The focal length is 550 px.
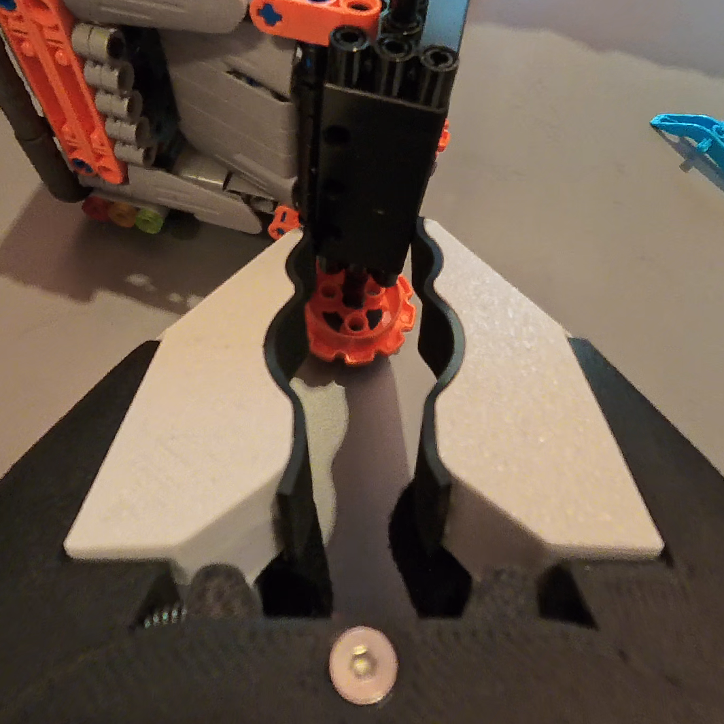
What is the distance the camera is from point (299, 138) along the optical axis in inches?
4.81

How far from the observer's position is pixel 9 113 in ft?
0.411

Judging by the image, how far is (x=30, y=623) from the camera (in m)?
0.061

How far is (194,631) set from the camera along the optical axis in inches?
2.21

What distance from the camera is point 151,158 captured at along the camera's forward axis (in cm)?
13.6

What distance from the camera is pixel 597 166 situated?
0.773 feet

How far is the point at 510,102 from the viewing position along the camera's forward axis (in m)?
0.236
